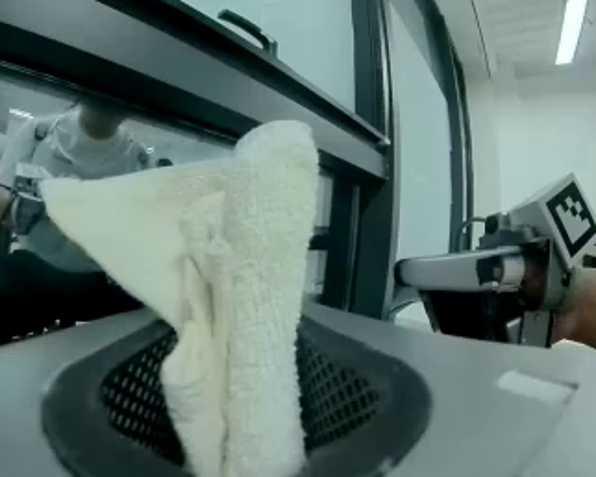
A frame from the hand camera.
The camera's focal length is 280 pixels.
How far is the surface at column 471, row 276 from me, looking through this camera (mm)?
~214 mm.
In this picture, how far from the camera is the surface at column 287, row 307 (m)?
~0.100 m.
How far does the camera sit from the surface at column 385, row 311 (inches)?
~28.9 in.
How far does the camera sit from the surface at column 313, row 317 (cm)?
~10.1 cm.
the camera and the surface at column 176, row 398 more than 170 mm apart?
No.
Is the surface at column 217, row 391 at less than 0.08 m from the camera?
No.
